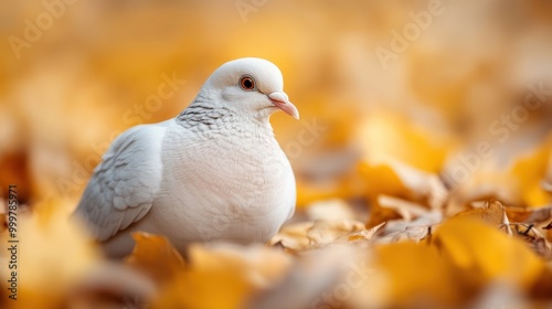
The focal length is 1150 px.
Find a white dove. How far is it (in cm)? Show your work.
Pixel: (199, 168)
Edges: (93, 232), (296, 108)
Apparent size = √((296 - 93)² + (232 - 108)²) = 238 px
Actual size ≈ 15.2 cm
Distance from the camera = focal length × actual size / apparent size = 1150 × 15.2 / 238 = 73.4 cm
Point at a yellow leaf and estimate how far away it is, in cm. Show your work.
Pixel: (487, 254)
Edges: (437, 232), (538, 275)
Apparent size = √((538 - 437)² + (275 - 232)²) = 110 px
Actual size ≈ 5.9 cm
Distance from the camera = focal length × actual size / apparent size = 1150 × 5.9 / 110 = 61.7 cm
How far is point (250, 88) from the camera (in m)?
0.75
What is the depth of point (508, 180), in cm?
95.0
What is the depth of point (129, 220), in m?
0.72
